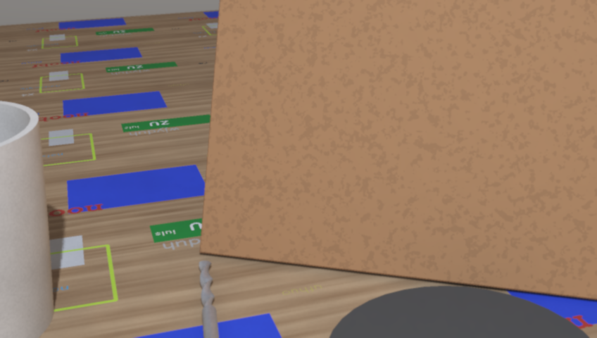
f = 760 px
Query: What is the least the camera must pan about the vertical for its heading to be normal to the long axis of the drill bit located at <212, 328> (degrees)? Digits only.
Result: 81
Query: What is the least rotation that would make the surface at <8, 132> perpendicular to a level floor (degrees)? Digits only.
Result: 3
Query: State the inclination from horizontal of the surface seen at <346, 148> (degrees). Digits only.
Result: 68
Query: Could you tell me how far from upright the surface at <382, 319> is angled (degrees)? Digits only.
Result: 90
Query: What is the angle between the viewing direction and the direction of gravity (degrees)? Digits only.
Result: 68
